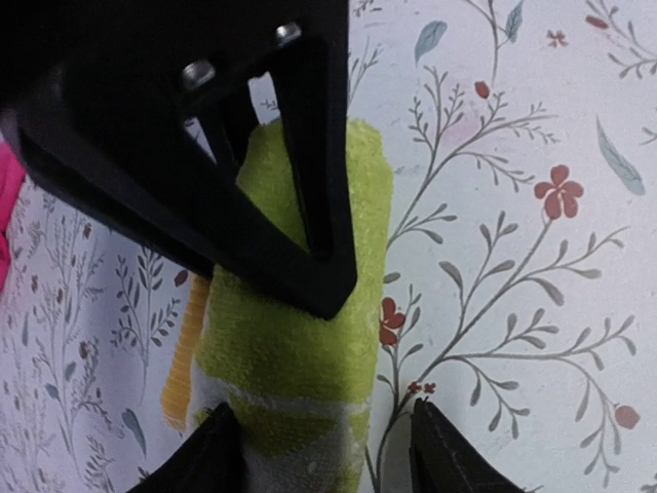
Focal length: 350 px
Prompt: Work out how far pixel (607, 140) is from the camera's viewpoint. [cm] Format: JSON
Response: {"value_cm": 9.2}

Prompt: Work out how far pixel (102, 115) is from the camera's viewpoint. [cm] Format: JSON
Response: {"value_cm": 3.5}

Prompt: Work out how far pixel (502, 237) is from the camera's viewpoint. [cm] Format: JSON
Response: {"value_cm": 10.3}

Prompt: Work out how far pixel (347, 22) is from the camera's viewpoint. [cm] Format: JSON
Response: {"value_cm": 6.8}

Prompt: Work out how far pixel (288, 267) is from the camera's viewpoint. [cm] Format: JSON
Response: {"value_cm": 7.3}

Prompt: Work out how far pixel (570, 385) is from the camera's viewpoint. [cm] Format: JSON
Response: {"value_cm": 8.4}

